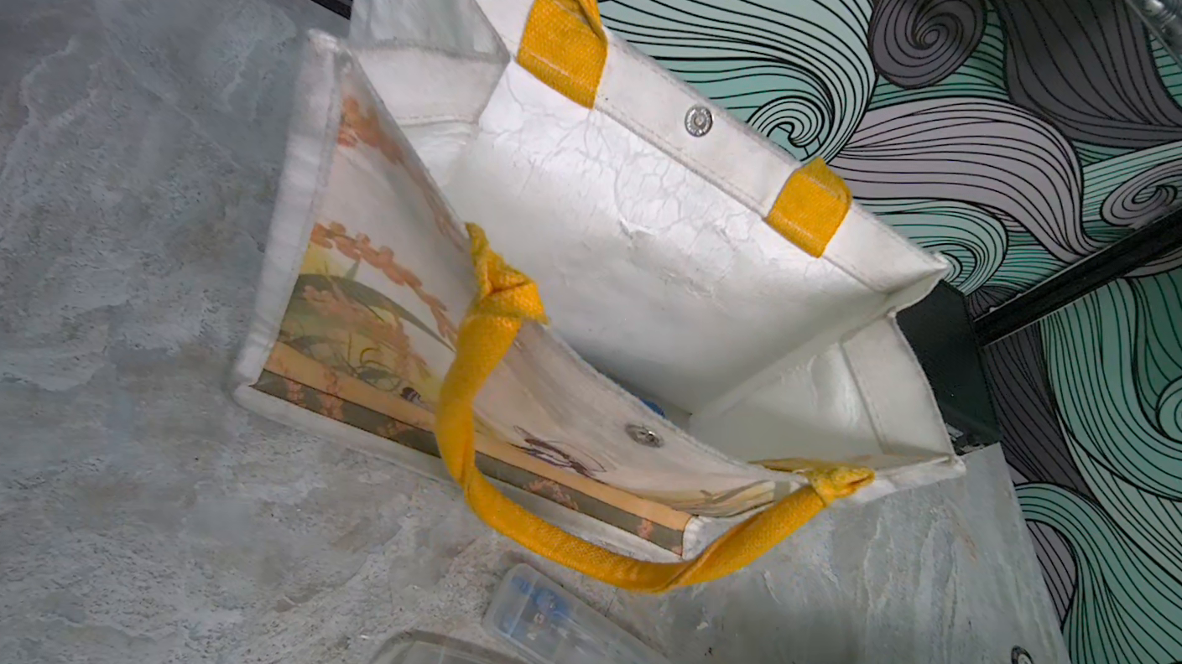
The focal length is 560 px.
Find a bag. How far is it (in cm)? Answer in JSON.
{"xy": [538, 226], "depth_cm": 30.4}
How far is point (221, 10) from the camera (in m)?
0.40
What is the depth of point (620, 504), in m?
0.41
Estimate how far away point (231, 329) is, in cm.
32.7
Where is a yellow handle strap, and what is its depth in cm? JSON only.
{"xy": [504, 307], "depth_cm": 16.6}
